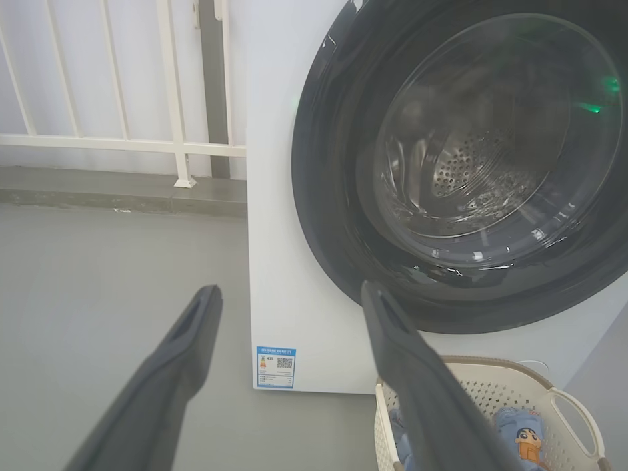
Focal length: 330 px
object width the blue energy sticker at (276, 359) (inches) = 2.5
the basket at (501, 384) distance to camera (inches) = 22.0
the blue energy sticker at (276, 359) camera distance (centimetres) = 55.7
